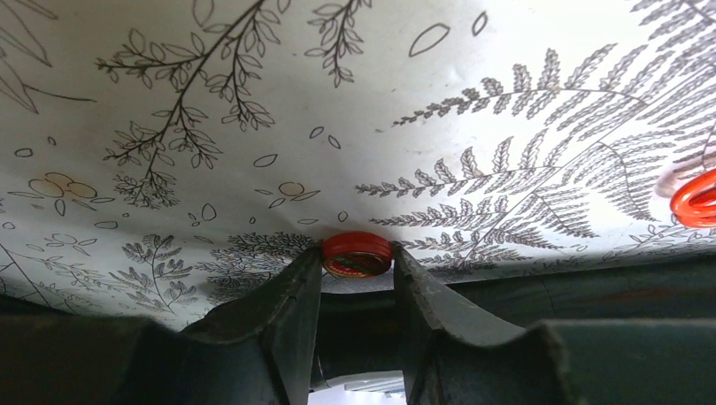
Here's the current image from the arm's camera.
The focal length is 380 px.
(1) Who's closer to the camera, point column 283, row 169 or point column 228, row 18?
Solution: Point column 228, row 18.
(2) Is point column 220, row 258 set back farther from the camera than point column 505, row 40? (Y/N)
Solution: Y.
(3) the depth at point column 646, row 103?
Solution: 8.3 centimetres.
